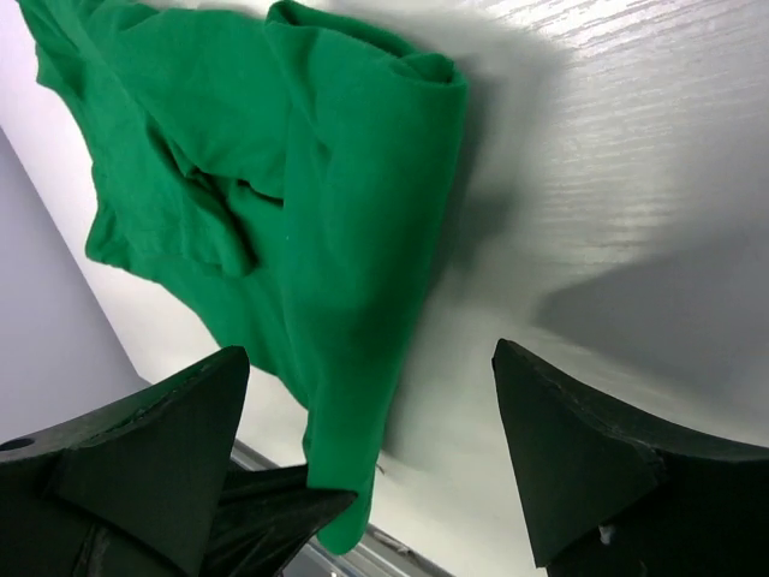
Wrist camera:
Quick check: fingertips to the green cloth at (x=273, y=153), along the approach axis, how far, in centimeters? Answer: 7.7 centimeters.
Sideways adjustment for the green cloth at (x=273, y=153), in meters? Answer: 0.038 meters left.
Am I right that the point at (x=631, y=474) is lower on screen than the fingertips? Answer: Yes.
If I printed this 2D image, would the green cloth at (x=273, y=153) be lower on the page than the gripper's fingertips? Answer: No.
